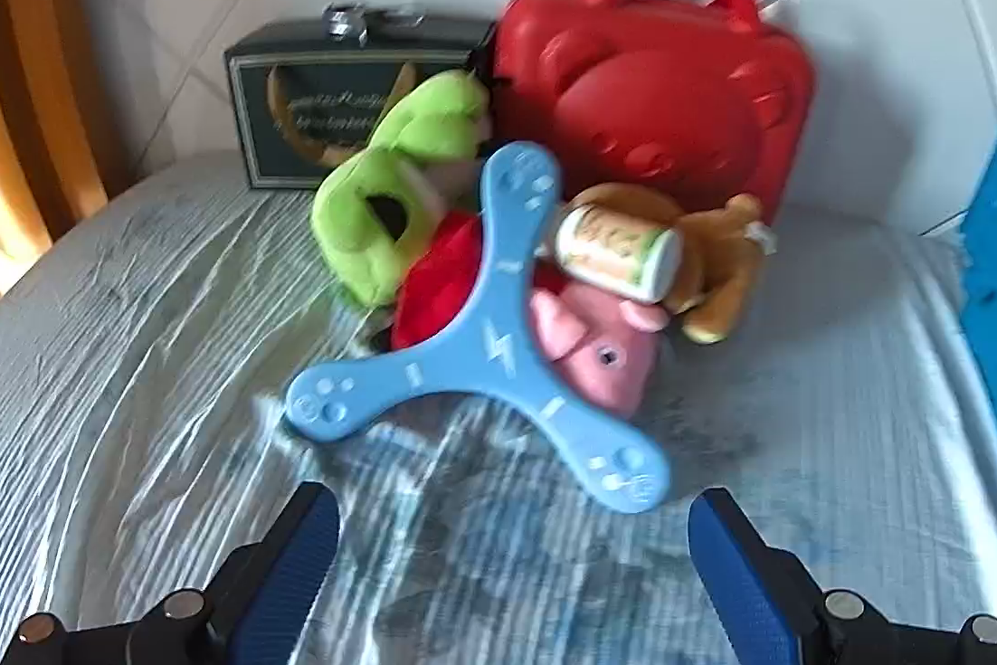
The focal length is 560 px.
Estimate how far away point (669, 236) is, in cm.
33.5
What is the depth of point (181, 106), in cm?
59.5
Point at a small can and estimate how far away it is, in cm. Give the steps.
Position in the image: (615, 250)
Edge pixels: (556, 234), (676, 271)
Span in pixels = sqrt((676 - 556)**2 + (271 - 234)**2) = 126 px
Real span ~ 8.2 cm
Distance from the camera = focal length * real span / span in pixels = 560 * 8.2 / 126 = 36.4 cm
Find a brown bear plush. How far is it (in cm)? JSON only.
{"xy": [719, 268], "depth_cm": 37.3}
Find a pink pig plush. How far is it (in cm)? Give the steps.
Position in the image: (597, 349)
Edge pixels: (532, 326), (653, 366)
Span in pixels = sqrt((653 - 532)**2 + (366 - 326)**2) = 127 px
Real span ~ 8.1 cm
Distance from the camera = focal length * real span / span in pixels = 560 * 8.1 / 127 = 35.7 cm
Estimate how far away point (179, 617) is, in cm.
6.9
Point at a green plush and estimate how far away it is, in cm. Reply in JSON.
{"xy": [394, 186], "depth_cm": 36.9}
